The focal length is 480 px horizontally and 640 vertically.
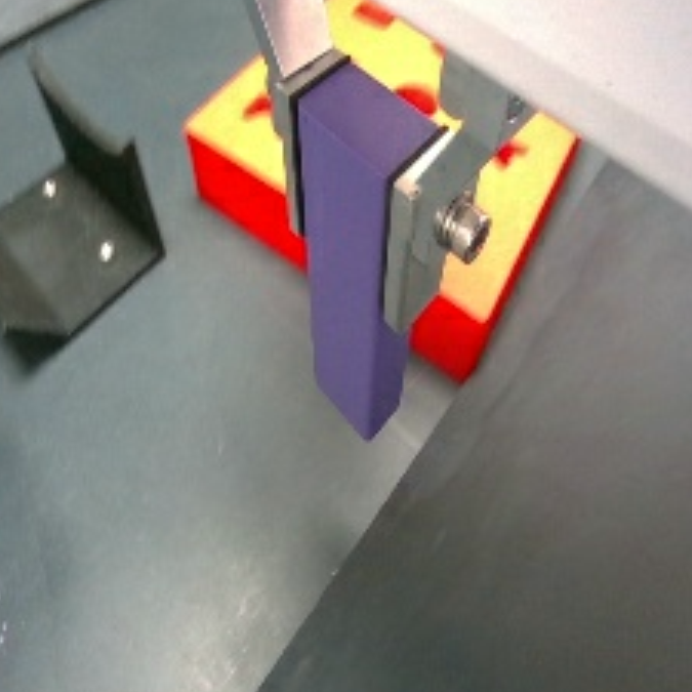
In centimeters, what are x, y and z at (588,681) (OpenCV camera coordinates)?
(6.8, 7.0, 13.3)

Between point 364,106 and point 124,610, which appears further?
point 124,610

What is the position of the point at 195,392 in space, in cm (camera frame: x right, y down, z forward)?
(-9.3, 2.1, 29.4)

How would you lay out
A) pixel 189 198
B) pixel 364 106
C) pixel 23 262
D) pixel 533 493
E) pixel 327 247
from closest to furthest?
pixel 364 106 < pixel 327 247 < pixel 533 493 < pixel 23 262 < pixel 189 198

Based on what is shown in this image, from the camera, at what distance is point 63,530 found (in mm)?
254

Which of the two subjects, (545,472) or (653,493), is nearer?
(653,493)

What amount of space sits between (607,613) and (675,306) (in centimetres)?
12.8

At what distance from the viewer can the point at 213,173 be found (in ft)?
1.124

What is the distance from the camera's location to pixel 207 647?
231mm

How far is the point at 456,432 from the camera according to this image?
261 mm

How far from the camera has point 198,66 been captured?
45.7cm

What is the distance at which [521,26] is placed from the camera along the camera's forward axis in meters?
0.063

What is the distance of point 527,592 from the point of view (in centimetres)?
16.5

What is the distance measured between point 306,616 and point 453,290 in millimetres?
151

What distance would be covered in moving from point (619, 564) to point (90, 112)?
463 mm

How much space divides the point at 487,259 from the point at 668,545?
0.523 feet

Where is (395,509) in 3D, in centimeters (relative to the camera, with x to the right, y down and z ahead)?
(2.5, 6.3, 24.7)

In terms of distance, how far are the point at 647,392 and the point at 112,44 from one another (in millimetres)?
510

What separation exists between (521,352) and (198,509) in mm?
192

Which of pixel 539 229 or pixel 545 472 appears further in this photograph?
pixel 539 229

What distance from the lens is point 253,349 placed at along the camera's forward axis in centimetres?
31.0

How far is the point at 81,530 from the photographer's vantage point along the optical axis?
0.833 feet

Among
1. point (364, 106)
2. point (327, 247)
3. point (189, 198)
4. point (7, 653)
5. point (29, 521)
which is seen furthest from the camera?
point (189, 198)
